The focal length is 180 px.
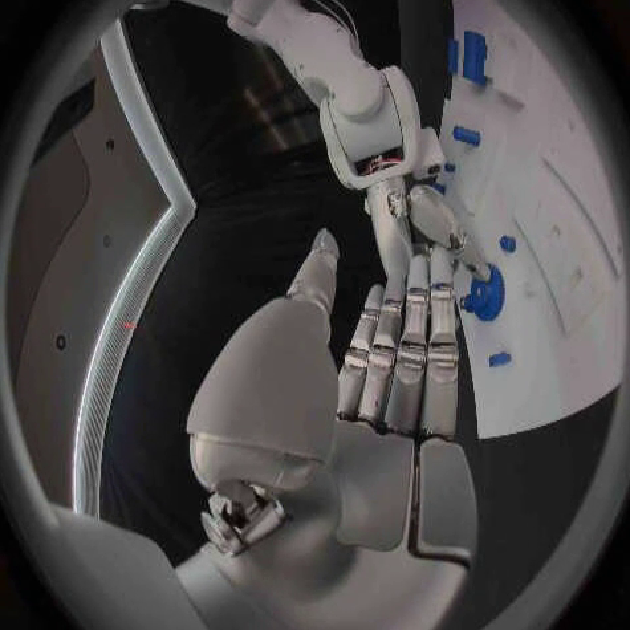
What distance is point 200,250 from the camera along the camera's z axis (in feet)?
3.54

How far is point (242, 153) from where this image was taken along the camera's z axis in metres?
1.10

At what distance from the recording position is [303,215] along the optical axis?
1.01 metres

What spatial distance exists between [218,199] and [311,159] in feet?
2.87

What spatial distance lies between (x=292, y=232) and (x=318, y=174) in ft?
1.79

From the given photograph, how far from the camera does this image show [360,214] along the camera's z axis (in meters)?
0.94

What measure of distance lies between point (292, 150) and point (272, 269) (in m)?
0.80

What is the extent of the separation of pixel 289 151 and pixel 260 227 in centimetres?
53.4

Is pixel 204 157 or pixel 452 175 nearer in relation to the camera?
pixel 452 175

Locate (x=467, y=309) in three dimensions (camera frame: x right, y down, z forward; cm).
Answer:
(22.6, -0.7, 20.8)

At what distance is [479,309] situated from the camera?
17.5cm

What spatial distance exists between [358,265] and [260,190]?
98.7 centimetres

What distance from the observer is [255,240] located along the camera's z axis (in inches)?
39.44

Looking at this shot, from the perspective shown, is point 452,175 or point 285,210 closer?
point 452,175

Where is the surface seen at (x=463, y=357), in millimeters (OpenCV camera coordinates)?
(254, 58, 239)

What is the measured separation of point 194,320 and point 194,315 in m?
0.03

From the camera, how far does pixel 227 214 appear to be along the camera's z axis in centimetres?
120.7

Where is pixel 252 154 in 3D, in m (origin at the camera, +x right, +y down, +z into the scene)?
(-0.479, -0.978, 1.112)

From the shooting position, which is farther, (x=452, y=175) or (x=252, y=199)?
(x=252, y=199)

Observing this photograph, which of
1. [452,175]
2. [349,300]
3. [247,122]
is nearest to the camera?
[452,175]

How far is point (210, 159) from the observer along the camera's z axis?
1113mm

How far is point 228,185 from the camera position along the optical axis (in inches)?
50.50

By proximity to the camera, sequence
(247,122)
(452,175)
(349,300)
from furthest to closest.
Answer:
(247,122) > (349,300) > (452,175)
